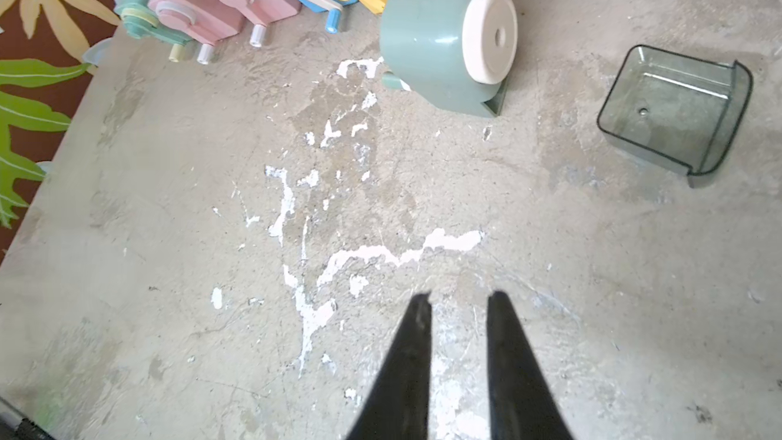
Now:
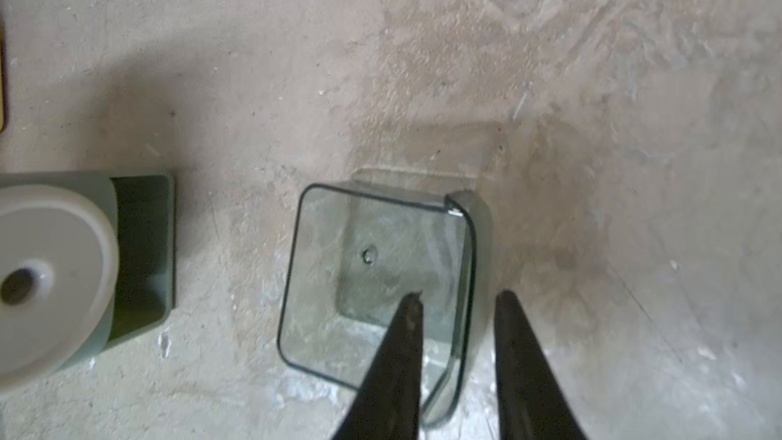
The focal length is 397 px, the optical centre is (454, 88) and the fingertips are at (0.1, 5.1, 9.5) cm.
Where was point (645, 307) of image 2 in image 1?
out of view
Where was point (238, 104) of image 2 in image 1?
[568, 15]
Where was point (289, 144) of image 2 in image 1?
[599, 42]
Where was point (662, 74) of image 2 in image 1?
out of view
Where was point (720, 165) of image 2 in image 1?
out of view
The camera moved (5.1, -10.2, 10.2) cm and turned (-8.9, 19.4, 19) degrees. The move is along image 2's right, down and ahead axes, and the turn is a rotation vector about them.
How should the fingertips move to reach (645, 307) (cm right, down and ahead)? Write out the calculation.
Same point in image 1: out of view, so can't triangulate
Estimated depth ≈ 12.0 cm
Right of the camera ≈ 5.8 cm
Down from the camera ≈ 6.2 cm
From the fingertips = (right, down, depth) − fingertips = (5.8, 6.2, 12.0) − (0.1, 5.1, 9.5) = (5.7, 1.1, 2.5) cm
Between the fingers? no
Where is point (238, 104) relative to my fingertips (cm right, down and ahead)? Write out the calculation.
Same point in image 1: (568, 15)
Lens distortion: small
Without the rotation = (568, 15) rotated by (8.9, -19.4, -19) degrees = (394, -60)
Parallax in y = -60 − 104 = -164 px
Pixels from centre = -60 − 88 = -148 px
Depth = (focal length × move down − pixels from centre × move ahead) ÷ parallax = (397 × (-10.2) − (-148) × 10.2) ÷ (-164) = (-4049.4 − (-1509.6)) ÷ (-164) = -2539.8 ÷ (-164) = 15.5 cm
Right of the camera = (x − centre x) × depth ÷ focal length = (238 − 454) × 15.5 ÷ 397 = -8.4 cm
Down from the camera = (y − centre y) × depth ÷ focal length = (104 − 88) × 15.5 ÷ 397 = 0.6 cm
From the fingertips = (right, down, depth) − fingertips = (-8.4, 0.6, 15.5) − (0.1, 5.1, 9.5) = (-8.5, -4.5, 6.0) cm
Between the fingers? no
